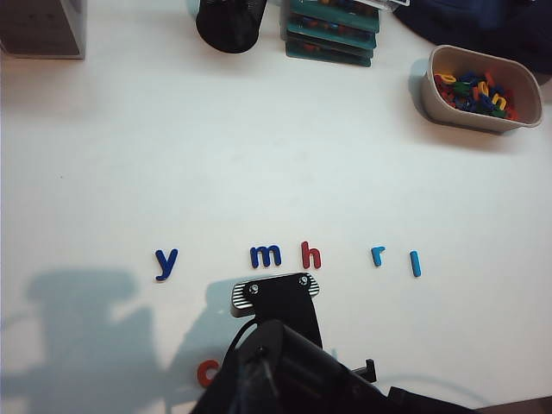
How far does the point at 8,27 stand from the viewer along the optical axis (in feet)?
1.316

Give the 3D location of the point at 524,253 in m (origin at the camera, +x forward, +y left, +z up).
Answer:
(0.541, -0.332, -0.062)

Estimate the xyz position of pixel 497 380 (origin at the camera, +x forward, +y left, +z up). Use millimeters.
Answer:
(468, -254, -206)

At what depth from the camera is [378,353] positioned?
44.2 centimetres

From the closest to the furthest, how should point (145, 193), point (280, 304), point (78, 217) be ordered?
point (280, 304) < point (78, 217) < point (145, 193)

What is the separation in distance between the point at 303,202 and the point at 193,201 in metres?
0.131

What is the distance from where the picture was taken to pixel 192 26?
0.523 m

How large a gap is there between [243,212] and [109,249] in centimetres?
14.7

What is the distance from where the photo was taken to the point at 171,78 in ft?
1.605

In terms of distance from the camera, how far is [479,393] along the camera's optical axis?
0.457 meters

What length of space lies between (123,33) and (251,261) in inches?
12.92

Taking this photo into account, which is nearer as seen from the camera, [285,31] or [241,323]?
[241,323]

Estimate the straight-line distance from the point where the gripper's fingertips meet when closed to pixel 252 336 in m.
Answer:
0.140

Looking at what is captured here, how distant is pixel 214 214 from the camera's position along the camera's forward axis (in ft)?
1.465

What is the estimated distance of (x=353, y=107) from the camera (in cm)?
54.9

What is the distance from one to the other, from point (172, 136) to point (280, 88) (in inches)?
6.38

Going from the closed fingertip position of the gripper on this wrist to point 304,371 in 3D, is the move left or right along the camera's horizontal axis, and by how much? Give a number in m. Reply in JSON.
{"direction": "right", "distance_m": 0.019}

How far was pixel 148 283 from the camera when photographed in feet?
1.328

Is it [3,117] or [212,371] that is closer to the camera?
[212,371]

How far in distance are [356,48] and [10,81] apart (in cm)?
43.6

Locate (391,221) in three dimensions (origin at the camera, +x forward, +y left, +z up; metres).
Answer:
(0.504, -0.139, -0.017)

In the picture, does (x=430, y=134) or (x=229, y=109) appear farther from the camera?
(x=430, y=134)

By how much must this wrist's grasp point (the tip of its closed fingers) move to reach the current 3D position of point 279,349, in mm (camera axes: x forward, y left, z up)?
(99, -7, -32)

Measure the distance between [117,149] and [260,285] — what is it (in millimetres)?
248

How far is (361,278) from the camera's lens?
467 millimetres

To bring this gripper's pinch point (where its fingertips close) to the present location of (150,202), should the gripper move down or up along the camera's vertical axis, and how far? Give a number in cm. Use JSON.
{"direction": "up", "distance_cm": 4.4}

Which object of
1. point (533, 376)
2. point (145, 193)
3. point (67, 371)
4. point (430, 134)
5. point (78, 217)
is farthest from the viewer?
point (430, 134)
